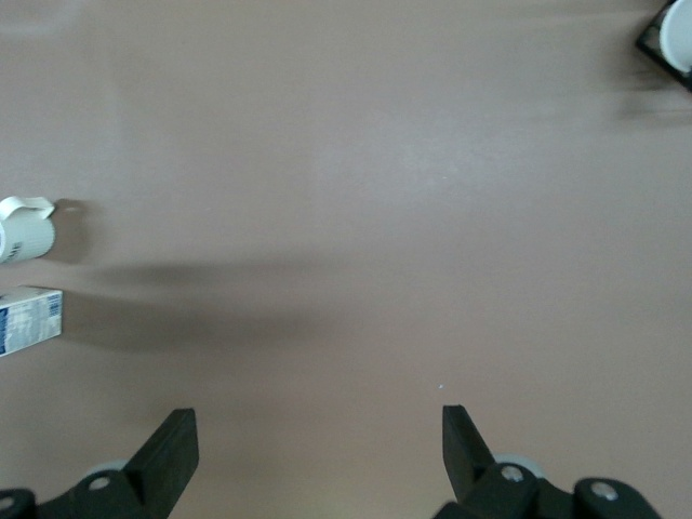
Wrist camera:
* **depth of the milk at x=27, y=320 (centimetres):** 57.5
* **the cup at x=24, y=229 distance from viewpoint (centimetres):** 55.7
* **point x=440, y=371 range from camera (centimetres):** 62.9
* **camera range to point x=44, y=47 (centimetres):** 58.6
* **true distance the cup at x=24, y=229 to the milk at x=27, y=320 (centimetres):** 12.7
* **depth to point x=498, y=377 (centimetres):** 62.6
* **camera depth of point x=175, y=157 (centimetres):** 60.1
